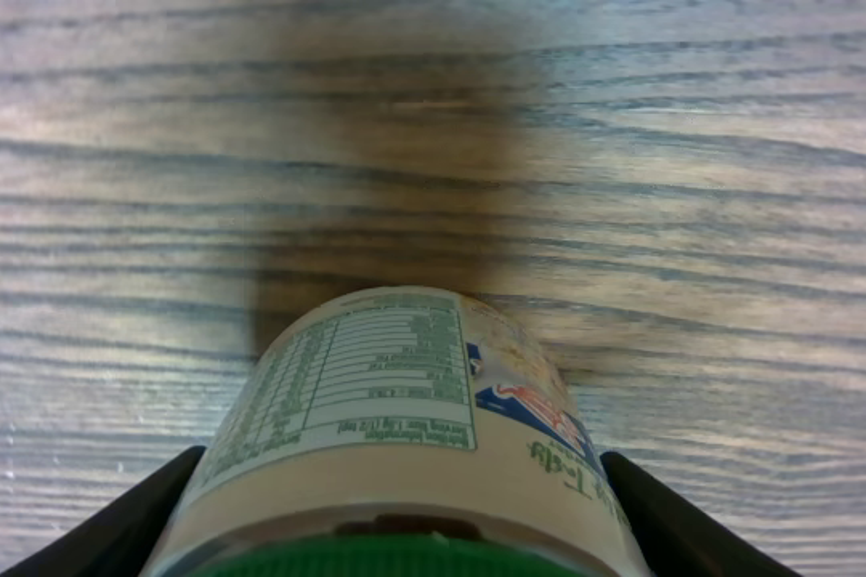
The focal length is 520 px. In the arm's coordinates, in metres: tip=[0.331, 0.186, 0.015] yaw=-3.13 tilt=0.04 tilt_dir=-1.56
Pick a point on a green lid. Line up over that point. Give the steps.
Green lid: at (385, 550)
Where the gripper would land: (418, 408)
Gap right in the image: about -0.003 m
Gap up in the image: about 0.024 m (measured parallel to the ground, though from here the point appears below the landing spot)
Image right, in the arm's axes = (cos(yaw), sin(yaw)) = (cos(-3.13), sin(-3.13)) = (-1.000, -0.012)
Image up, in the arm's axes = (-sin(yaw), cos(yaw)) = (0.012, -1.000)
Move = gap right * image right + gap up * image up = -0.003 * (-1.000, -0.012) + 0.024 * (0.012, -1.000) = (0.003, -0.024) m
New position = tip + move = (0.331, 0.186) + (0.003, -0.024) = (0.334, 0.162) m
Distance to move = sqrt(0.003^2 + (-0.024)^2) = 0.024 m
Lined up before moving (within 0.02 m)? 0.024 >= 0.02, so no
